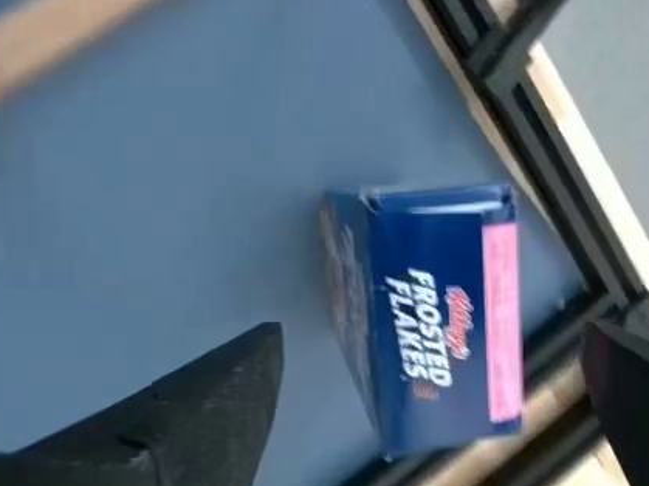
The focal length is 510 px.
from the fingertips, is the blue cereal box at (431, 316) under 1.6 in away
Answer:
yep
